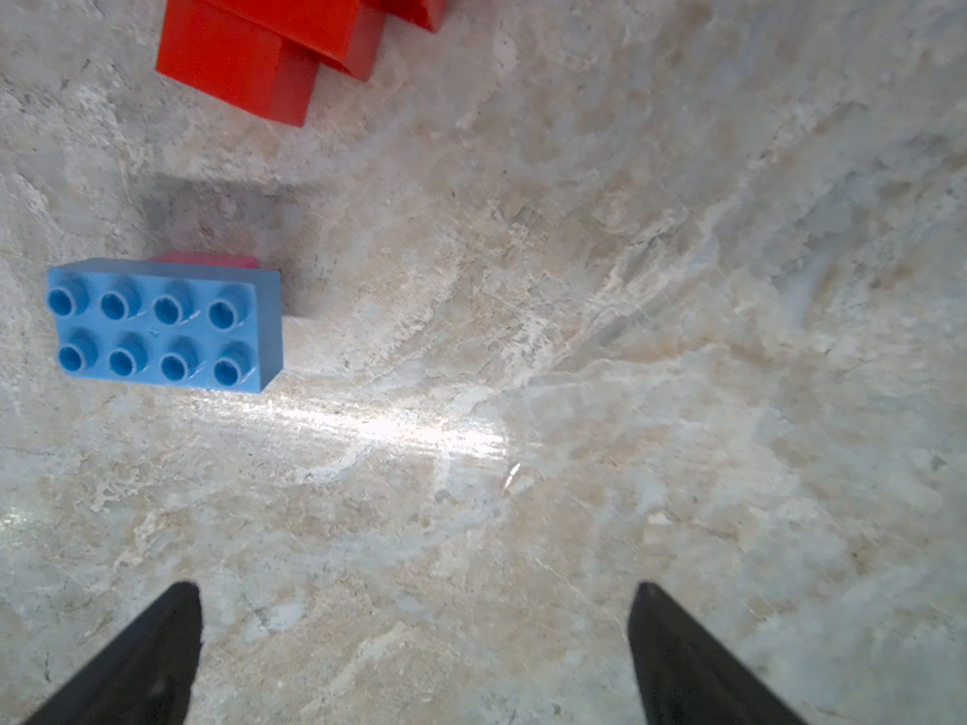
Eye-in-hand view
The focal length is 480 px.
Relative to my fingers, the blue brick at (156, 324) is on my left.
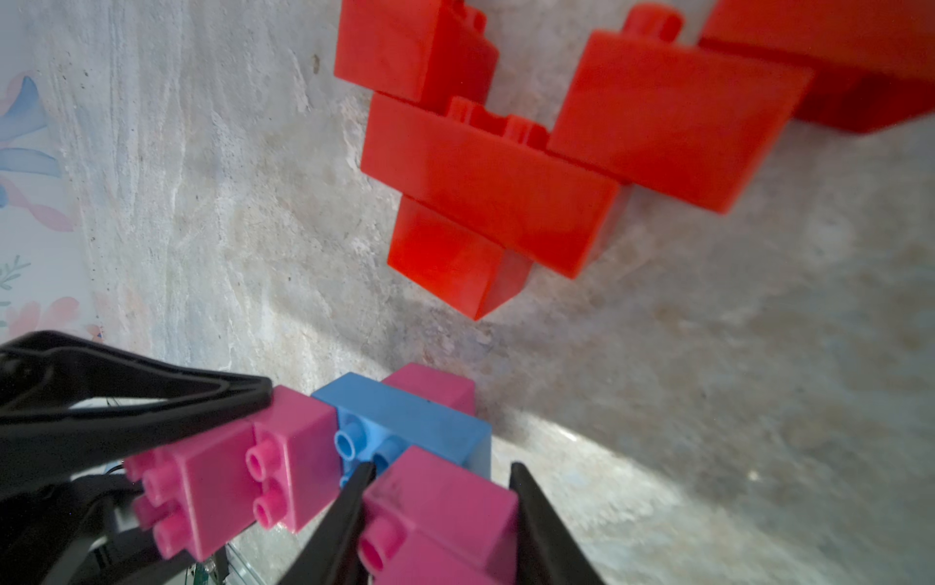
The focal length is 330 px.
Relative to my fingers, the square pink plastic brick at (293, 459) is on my left.
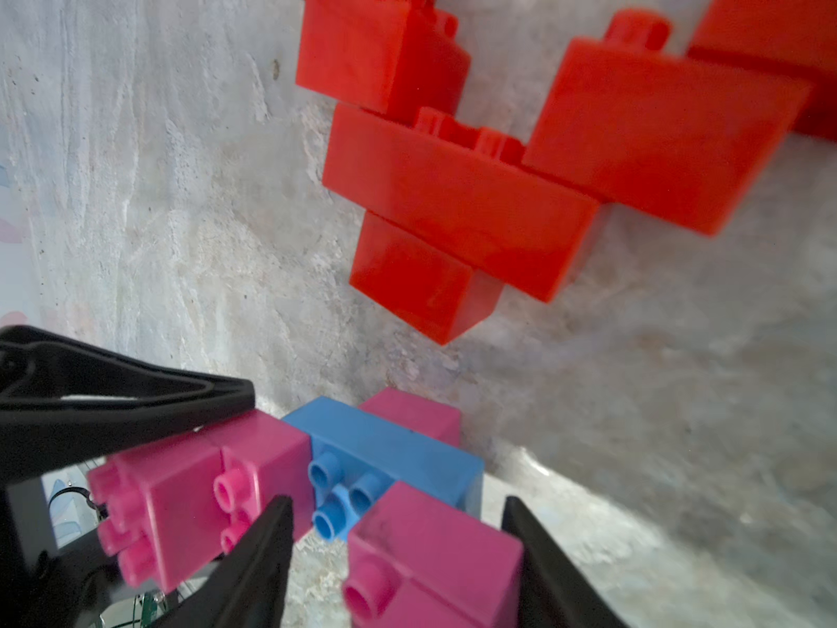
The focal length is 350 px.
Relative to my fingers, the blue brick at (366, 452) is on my left.
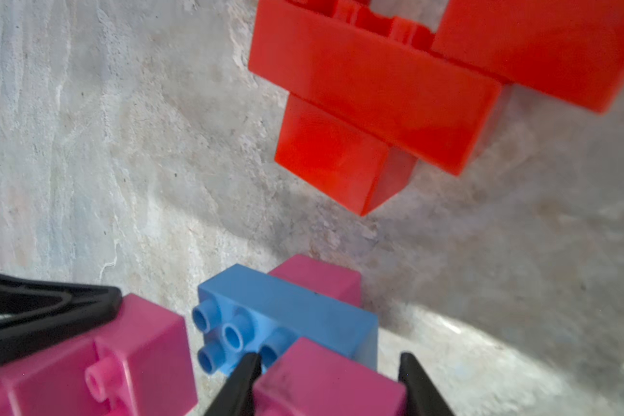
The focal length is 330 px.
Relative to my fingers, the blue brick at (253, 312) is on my left.
